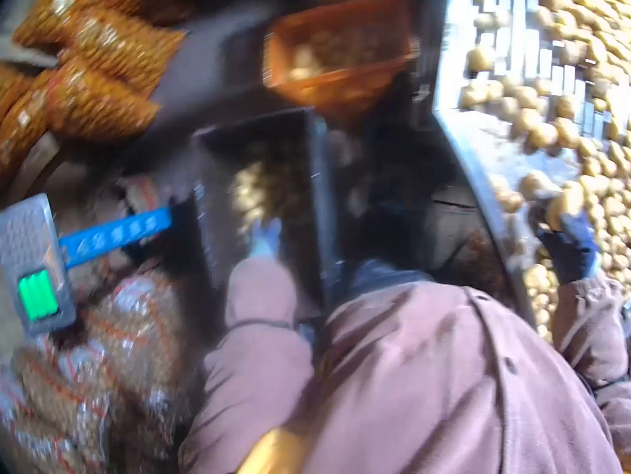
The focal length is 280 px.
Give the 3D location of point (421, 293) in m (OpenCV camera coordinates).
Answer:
(0.126, 0.069, 0.315)

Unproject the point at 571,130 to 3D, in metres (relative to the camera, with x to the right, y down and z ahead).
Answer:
(0.427, -0.186, 0.298)

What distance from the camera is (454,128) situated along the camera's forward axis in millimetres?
360

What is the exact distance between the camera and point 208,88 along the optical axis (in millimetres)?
990

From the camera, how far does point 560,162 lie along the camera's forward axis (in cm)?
32.3

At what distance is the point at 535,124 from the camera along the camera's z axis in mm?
315

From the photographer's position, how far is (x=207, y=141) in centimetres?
106.3

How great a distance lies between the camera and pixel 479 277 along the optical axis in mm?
1121

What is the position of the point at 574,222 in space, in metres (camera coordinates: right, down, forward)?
(0.308, -0.016, 0.228)

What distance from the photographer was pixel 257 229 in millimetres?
615

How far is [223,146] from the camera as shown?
1.057 m

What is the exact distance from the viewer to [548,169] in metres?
0.334
